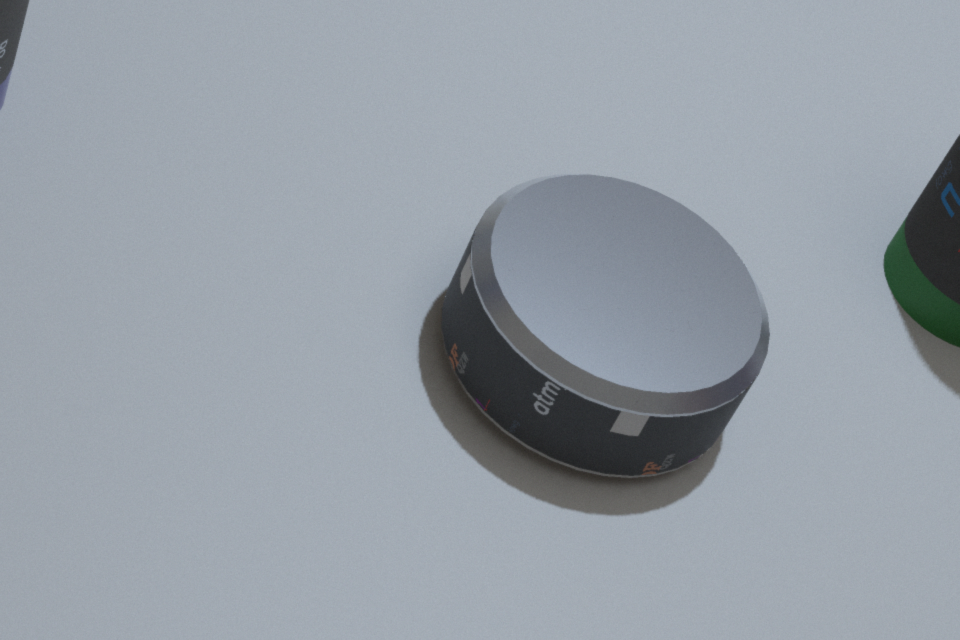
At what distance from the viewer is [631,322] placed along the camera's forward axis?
24.58 inches

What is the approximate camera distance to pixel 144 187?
0.650 m

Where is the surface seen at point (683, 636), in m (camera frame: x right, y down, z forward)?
(0.052, 0.080, 0.606)

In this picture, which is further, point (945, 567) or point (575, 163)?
point (575, 163)

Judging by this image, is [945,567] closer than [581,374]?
No

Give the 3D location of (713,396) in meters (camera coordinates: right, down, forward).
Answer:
(0.061, 0.020, 0.619)

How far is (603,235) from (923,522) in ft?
0.395

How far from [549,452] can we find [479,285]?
47 millimetres

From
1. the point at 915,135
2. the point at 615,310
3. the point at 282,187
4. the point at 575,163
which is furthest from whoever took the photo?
the point at 915,135

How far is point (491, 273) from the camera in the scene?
62.1 centimetres

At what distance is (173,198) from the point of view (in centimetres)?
65.1

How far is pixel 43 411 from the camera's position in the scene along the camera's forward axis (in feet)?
1.930

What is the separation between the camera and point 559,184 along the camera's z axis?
65.1cm

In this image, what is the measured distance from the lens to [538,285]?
2.042ft

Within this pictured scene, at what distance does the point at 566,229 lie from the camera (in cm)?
64.0

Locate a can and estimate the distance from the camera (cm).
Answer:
(603, 325), 62.0 cm

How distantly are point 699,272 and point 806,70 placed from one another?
0.522 ft
